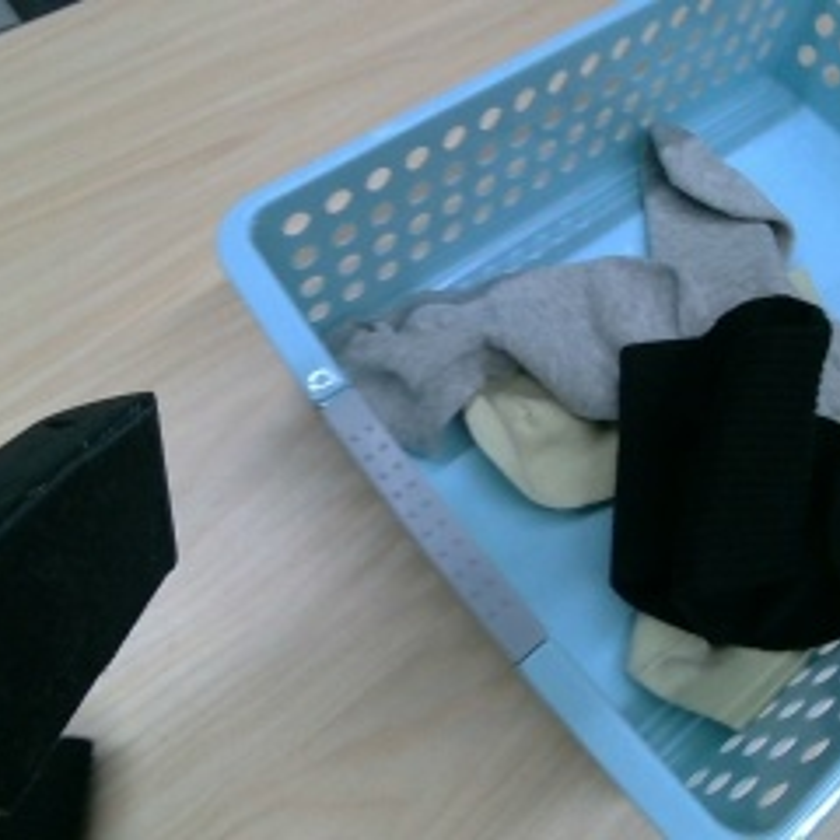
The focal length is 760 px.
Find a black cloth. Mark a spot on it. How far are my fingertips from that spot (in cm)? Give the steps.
Where the fingertips would meet: at (557, 433), depth ≈ 11.2 cm
Black cloth: at (750, 509), depth ≈ 21.4 cm
Forward = object depth - fingertip depth = 21.4 - 11.2 = 10.2 cm
Right of the fingertips ≈ 6.4 cm
Down from the fingertips ≈ 2.3 cm
Straight-line distance = √(forward² + right² + down²) = √(10.2² + 6.4² + 2.3²) = 12.3 cm
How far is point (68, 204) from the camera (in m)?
0.308
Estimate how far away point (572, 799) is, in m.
0.236
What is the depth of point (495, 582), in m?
0.177
